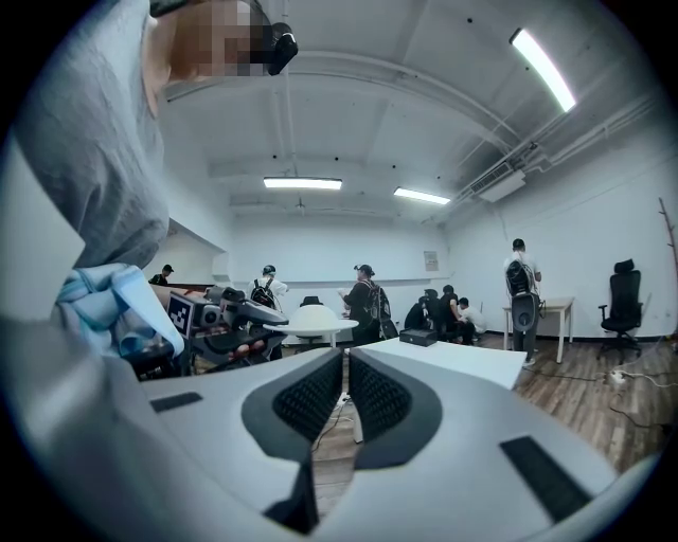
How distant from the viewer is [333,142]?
6.764ft

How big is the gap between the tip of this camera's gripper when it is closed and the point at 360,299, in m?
1.810

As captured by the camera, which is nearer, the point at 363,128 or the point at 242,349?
the point at 242,349

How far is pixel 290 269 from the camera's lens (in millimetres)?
3376

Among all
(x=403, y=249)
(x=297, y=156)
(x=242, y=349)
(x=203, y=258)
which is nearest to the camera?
(x=242, y=349)

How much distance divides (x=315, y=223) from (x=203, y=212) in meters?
2.258

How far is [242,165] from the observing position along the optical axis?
2.262 metres

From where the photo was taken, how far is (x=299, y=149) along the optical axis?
214.6 centimetres

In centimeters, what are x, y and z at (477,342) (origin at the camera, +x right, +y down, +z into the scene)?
(257.1, 140.0, 240.0)

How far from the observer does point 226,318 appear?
0.204 metres

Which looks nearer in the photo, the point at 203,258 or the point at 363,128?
the point at 363,128

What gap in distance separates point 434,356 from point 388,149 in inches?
111.17

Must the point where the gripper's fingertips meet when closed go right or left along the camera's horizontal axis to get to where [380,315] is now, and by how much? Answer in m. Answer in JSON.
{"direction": "right", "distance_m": 0.459}

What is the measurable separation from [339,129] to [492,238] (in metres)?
3.636

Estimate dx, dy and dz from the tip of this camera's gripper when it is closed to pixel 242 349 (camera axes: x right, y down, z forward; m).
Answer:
(-0.126, 0.052, 0.070)

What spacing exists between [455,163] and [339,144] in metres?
2.128

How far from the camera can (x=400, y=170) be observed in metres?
2.633

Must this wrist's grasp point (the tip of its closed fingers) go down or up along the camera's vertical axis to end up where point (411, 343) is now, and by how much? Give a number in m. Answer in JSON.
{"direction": "down", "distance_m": 0.458}

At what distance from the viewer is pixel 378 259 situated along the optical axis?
12.189ft

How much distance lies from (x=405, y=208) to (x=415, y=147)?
1603 millimetres

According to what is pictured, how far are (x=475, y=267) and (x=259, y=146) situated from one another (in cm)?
499.2

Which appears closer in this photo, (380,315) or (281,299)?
(380,315)

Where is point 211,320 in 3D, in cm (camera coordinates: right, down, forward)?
(-16.9, 6.5, 16.6)

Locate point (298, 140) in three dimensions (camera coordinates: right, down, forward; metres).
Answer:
(-0.679, -1.947, 1.974)

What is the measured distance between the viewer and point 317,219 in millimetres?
3615

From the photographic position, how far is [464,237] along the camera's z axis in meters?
3.495

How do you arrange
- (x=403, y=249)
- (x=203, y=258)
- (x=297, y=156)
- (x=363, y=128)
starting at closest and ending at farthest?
(x=363, y=128) → (x=297, y=156) → (x=203, y=258) → (x=403, y=249)
